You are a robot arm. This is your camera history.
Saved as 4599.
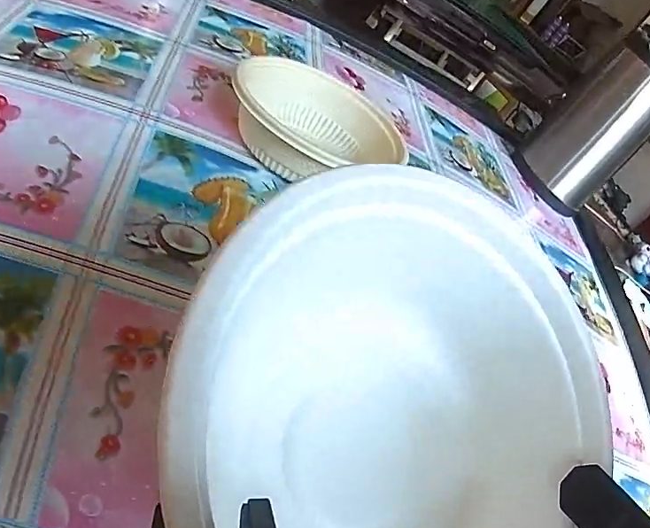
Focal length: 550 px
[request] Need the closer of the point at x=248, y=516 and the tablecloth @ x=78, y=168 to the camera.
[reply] point at x=248, y=516
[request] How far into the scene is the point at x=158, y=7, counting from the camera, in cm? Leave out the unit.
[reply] 52.2
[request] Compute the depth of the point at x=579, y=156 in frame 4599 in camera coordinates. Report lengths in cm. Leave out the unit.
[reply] 70.8
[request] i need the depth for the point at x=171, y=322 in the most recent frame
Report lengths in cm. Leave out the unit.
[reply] 26.9
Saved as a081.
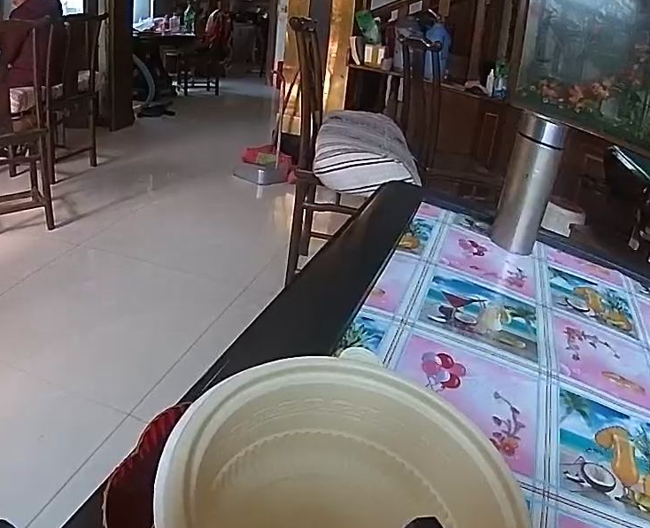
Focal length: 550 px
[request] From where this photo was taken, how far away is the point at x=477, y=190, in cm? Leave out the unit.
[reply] 228.9
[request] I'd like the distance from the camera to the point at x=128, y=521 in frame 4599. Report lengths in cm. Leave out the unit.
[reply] 19.1
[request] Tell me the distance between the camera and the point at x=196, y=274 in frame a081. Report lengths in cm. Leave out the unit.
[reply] 211.9
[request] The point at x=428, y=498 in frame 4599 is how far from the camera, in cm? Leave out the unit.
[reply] 16.6
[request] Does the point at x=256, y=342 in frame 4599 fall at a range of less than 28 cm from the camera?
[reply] Yep
